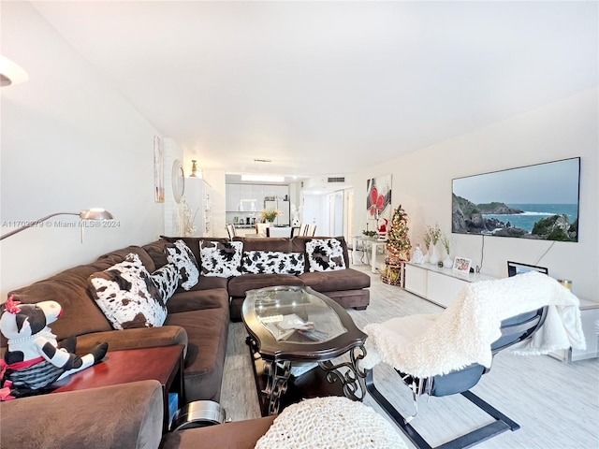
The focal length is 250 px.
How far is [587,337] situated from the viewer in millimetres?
2146

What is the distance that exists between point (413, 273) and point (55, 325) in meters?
4.06

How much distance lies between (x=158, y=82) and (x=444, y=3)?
221 centimetres

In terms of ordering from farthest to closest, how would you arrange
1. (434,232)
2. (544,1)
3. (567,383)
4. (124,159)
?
(434,232) > (124,159) > (567,383) > (544,1)

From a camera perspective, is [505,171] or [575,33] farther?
[505,171]

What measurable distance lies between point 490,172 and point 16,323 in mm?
4188

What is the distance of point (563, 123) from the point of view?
8.15 ft

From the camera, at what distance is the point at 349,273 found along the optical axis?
3.38 meters

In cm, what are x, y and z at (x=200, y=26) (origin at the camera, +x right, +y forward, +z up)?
(-61, 156, 122)

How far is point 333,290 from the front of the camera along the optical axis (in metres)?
3.19

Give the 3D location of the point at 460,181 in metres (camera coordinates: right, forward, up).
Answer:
(2.27, 3.58, 0.60)

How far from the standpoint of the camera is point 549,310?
4.37 ft

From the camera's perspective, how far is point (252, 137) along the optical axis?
12.5 ft

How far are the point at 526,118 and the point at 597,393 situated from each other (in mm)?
2596

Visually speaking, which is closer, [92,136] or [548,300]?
[548,300]

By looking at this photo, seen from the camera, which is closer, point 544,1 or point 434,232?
point 544,1

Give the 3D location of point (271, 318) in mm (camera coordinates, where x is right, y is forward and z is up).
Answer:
(-204, 1872, -696)

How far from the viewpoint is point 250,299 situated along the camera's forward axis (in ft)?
7.41

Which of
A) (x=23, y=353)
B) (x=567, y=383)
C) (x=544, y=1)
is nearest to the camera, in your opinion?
(x=23, y=353)

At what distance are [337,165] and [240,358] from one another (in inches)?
185

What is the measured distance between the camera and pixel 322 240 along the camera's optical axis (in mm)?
3693

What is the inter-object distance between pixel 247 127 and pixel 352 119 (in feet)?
4.47

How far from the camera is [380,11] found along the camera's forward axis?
1419 millimetres
